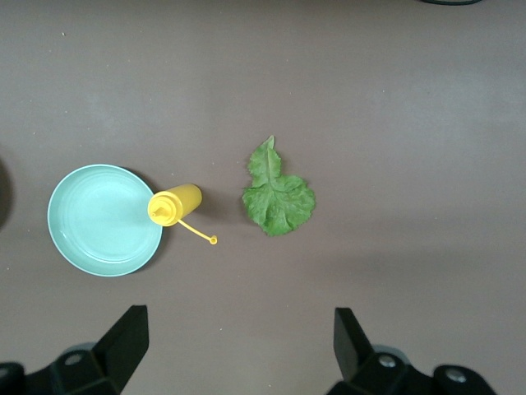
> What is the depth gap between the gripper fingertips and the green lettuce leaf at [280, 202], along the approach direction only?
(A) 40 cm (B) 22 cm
(A)
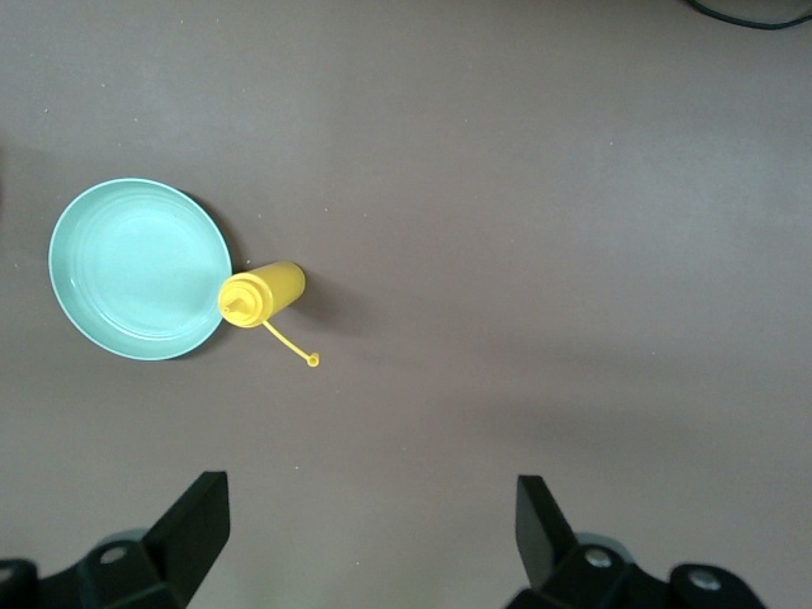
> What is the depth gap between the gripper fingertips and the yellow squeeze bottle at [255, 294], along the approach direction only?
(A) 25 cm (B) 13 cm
(A)
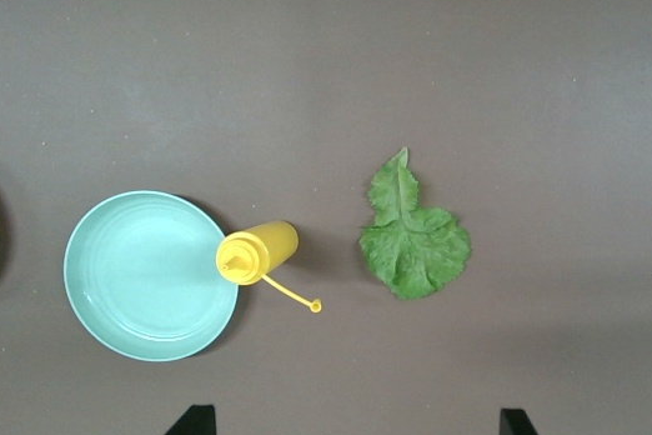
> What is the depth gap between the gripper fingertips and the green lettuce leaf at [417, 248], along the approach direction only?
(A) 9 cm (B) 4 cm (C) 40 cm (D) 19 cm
(C)
